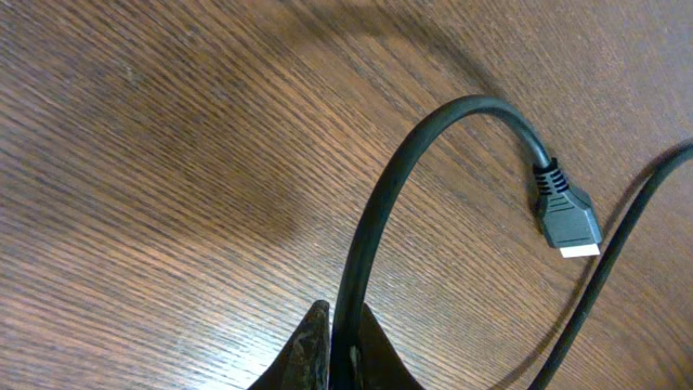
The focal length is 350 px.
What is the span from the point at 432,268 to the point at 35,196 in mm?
124

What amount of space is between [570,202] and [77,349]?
180 millimetres

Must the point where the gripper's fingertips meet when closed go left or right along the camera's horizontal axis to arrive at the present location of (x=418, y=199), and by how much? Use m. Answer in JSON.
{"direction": "right", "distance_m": 0.027}

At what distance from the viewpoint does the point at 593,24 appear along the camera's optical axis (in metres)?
0.146

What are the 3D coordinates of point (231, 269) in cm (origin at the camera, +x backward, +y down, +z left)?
(-10.6, 2.2, 3.5)

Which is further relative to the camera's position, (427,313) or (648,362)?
(648,362)

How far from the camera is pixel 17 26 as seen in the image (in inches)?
3.00

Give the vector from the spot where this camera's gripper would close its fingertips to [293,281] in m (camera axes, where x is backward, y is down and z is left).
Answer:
(-0.020, -0.006, 0.017)

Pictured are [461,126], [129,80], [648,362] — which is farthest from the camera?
[648,362]

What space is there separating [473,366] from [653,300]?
0.470ft

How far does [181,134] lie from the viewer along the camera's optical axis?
0.093m

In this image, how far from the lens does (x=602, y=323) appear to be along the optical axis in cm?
19.8

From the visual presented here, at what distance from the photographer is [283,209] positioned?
109 millimetres

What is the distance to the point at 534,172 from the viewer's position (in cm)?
14.7

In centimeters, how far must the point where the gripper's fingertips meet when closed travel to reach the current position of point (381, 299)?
3.9

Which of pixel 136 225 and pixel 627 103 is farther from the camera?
pixel 627 103

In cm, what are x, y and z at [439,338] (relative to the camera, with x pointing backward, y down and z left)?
(-14.8, 6.0, -3.9)

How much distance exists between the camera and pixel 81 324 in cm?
9.3

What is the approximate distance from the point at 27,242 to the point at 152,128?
40 mm

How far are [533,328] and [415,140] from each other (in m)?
0.136

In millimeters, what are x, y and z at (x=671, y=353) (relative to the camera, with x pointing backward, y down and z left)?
(-241, 109, -224)

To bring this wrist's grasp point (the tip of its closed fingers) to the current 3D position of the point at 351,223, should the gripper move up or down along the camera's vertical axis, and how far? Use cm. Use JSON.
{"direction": "up", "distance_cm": 2.4}

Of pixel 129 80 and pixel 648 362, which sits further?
pixel 648 362

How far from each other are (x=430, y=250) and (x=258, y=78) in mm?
87

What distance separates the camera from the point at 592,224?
152mm

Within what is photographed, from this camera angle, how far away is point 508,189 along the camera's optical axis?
146 mm

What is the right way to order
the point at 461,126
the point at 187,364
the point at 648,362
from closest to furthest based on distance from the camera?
1. the point at 187,364
2. the point at 461,126
3. the point at 648,362
